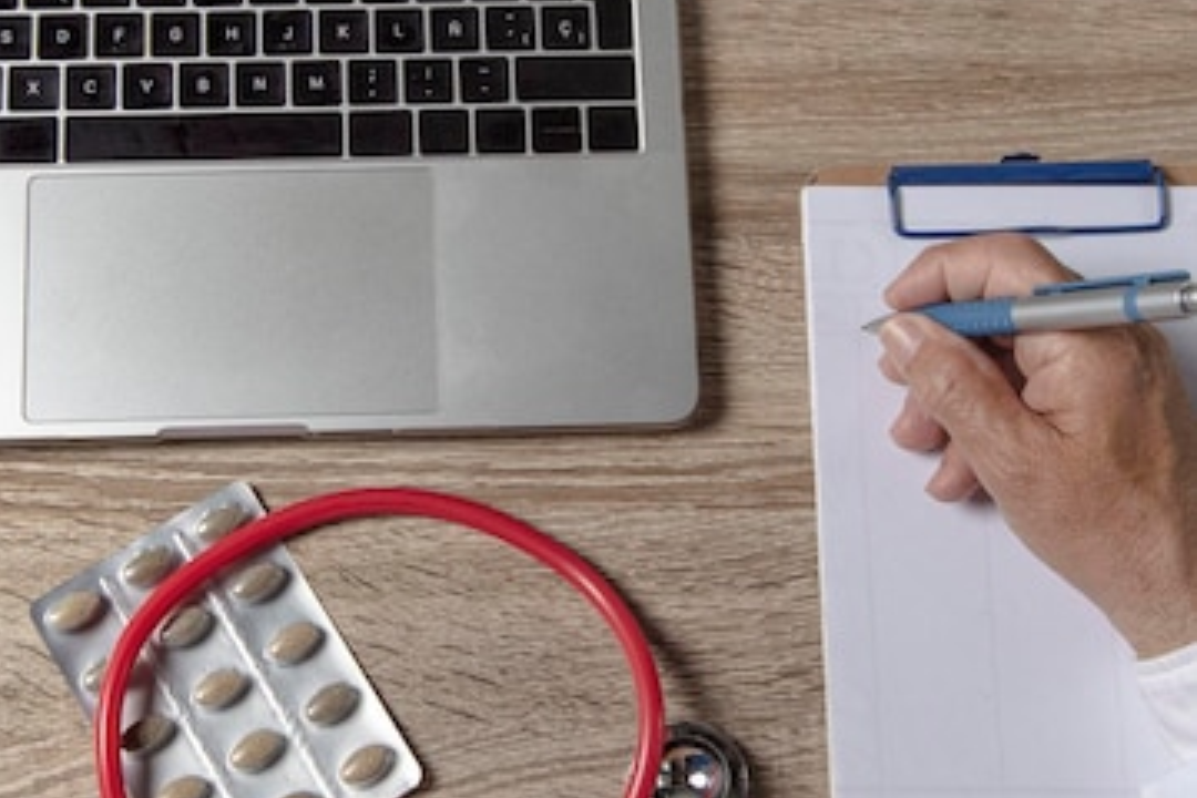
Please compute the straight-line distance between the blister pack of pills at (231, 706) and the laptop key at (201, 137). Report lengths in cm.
~19.0 cm
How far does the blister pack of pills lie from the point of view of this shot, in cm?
~100.8 cm
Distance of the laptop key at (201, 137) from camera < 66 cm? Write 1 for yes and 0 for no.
0
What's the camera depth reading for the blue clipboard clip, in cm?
~106.8 cm
